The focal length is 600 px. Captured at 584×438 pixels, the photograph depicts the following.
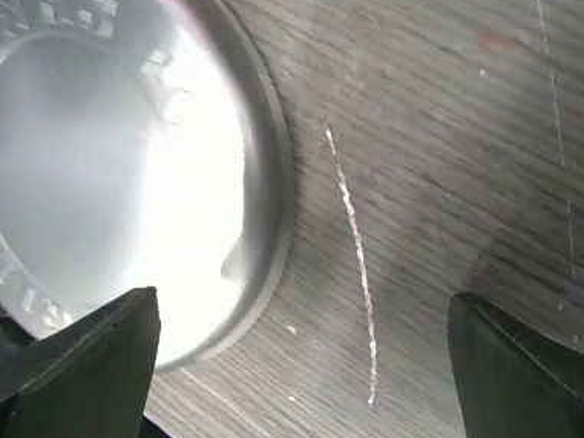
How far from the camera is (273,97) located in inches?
6.27

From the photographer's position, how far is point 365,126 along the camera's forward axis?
0.492 ft

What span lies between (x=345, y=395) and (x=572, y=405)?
10.0 cm

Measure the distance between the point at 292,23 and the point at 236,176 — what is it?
0.134 feet

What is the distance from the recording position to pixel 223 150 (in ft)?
0.505

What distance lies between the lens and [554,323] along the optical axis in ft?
0.459

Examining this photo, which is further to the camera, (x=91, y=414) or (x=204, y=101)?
(x=204, y=101)

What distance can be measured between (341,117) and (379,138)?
0.011 meters

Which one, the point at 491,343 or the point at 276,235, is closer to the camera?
the point at 491,343

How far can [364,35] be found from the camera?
145 millimetres

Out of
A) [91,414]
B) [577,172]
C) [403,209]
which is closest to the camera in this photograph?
[91,414]

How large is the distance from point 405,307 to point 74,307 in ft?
0.348

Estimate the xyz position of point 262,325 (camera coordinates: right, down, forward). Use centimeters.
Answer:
(-0.9, 3.2, 18.0)

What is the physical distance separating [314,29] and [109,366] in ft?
0.302

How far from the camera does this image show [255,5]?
0.156 meters

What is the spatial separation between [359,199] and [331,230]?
0.48 inches

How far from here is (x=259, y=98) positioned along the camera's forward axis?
157mm

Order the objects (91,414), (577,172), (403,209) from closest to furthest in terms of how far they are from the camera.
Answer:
(91,414)
(577,172)
(403,209)

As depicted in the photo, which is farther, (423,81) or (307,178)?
(307,178)

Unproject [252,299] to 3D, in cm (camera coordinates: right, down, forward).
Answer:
(-1.1, 2.3, 17.2)

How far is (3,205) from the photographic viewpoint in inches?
7.81

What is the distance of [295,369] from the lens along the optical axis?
178 mm

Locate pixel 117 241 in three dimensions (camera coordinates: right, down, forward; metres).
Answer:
(-0.051, 0.007, 0.178)
